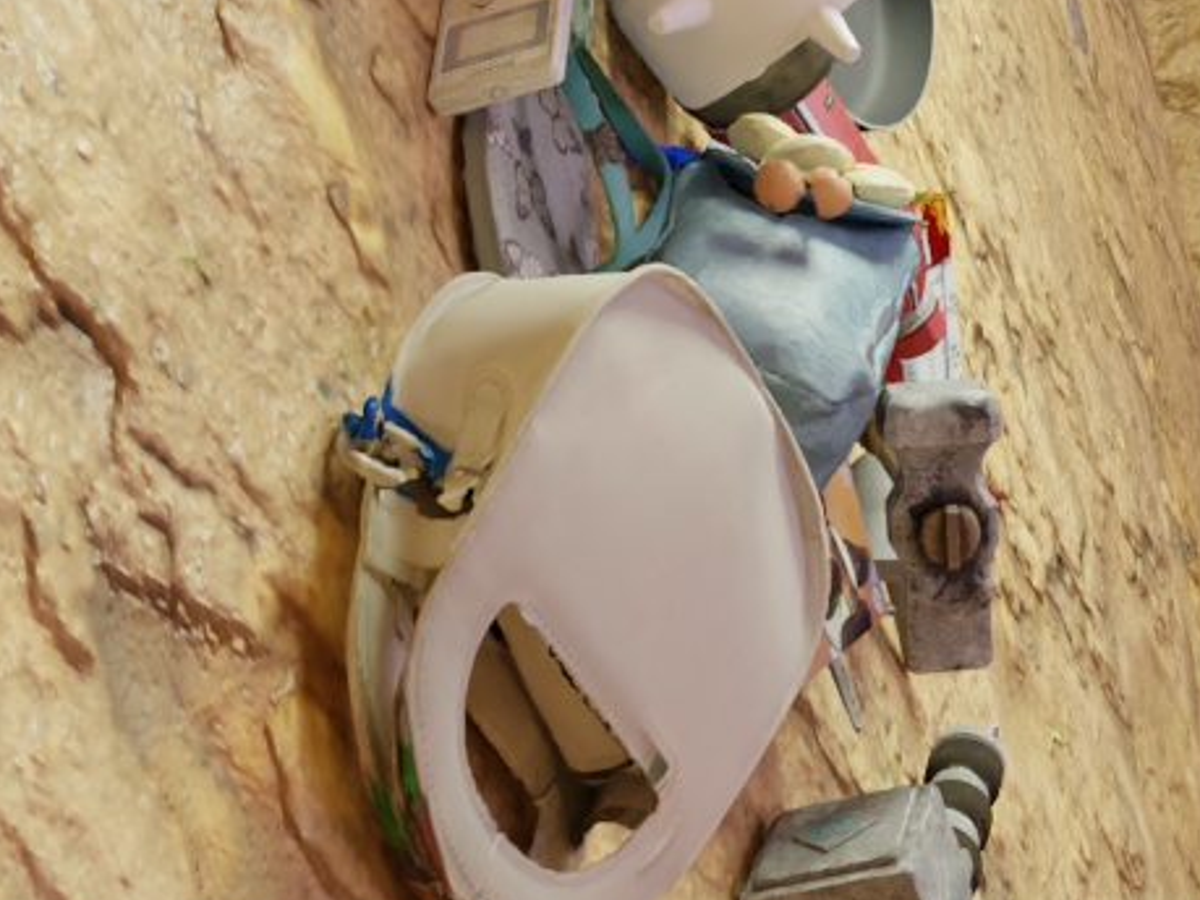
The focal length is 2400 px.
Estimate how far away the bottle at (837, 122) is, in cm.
119.1
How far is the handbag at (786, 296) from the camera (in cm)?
100.4
